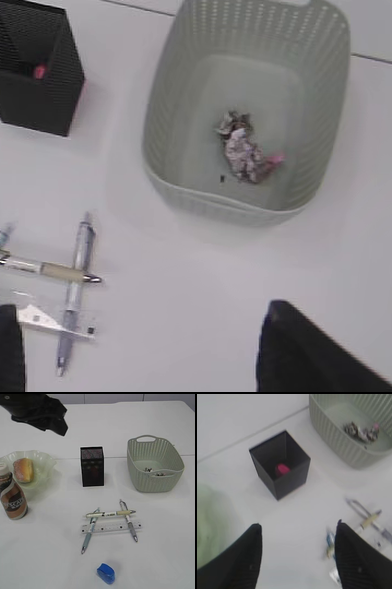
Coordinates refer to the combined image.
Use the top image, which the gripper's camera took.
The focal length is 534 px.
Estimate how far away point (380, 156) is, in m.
0.52
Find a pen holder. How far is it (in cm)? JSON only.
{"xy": [27, 62], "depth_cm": 55.2}
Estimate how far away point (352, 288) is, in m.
0.48
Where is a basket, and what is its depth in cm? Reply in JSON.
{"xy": [250, 95], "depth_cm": 54.9}
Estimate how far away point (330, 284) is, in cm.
48.5
